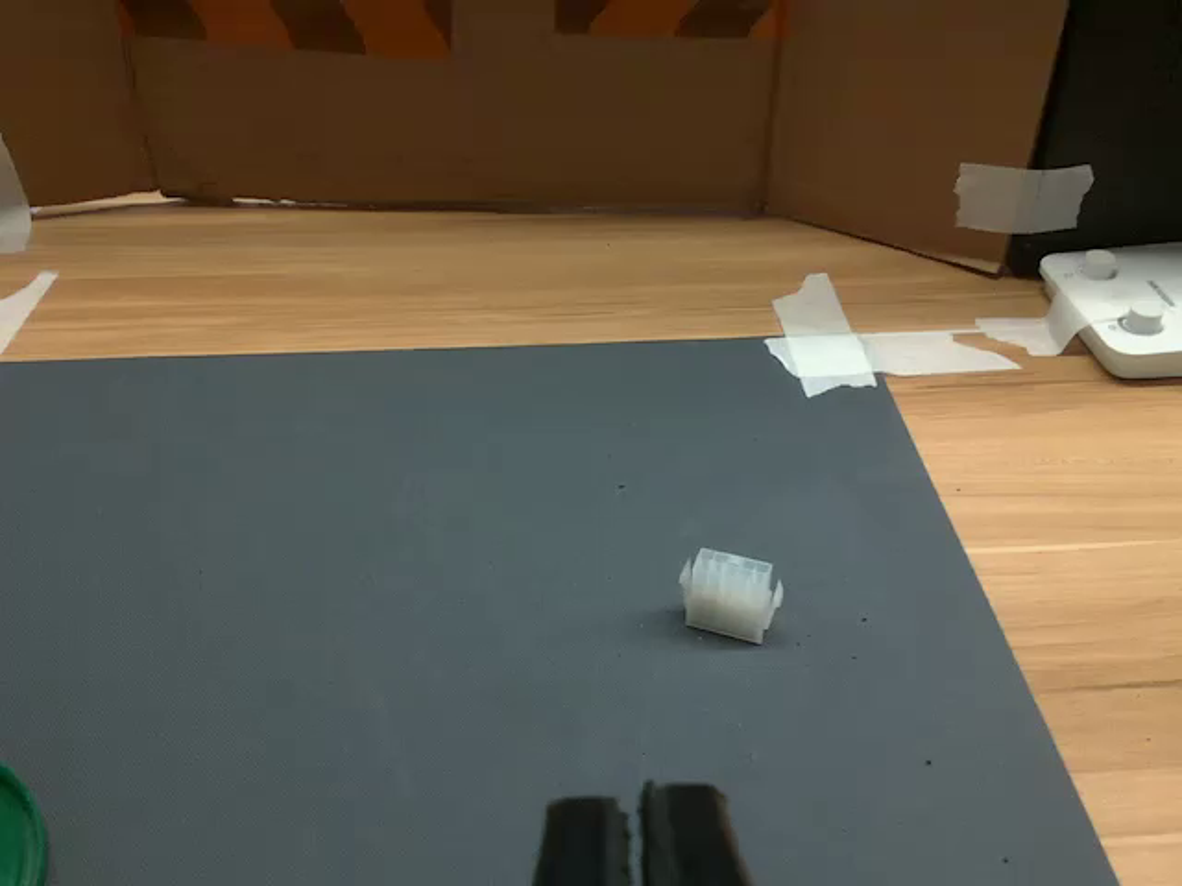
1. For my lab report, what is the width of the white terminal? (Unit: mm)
Approx. 30 mm.
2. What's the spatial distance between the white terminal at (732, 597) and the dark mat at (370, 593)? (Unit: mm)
Approx. 117 mm.
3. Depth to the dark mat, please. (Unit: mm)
Approx. 363 mm.
